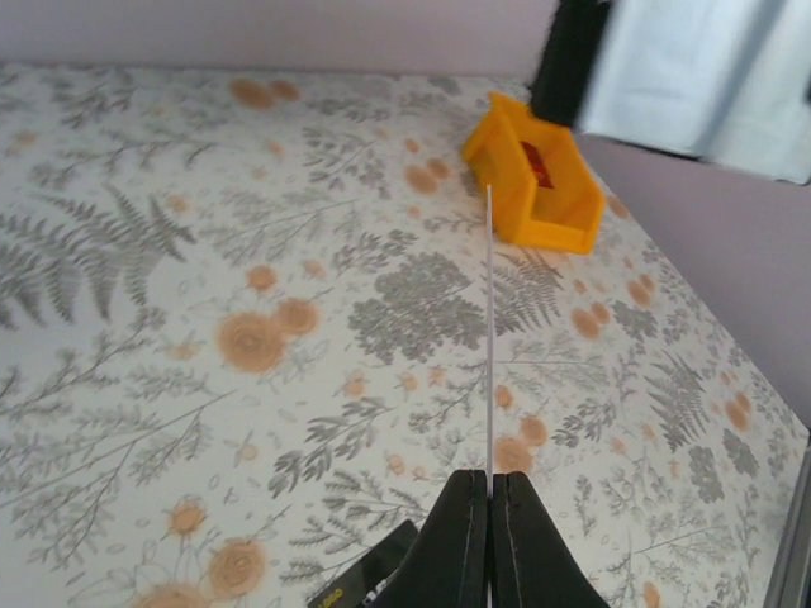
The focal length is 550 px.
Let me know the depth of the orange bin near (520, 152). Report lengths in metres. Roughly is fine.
0.58 metres.
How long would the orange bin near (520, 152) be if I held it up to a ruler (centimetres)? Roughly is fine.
20 centimetres.
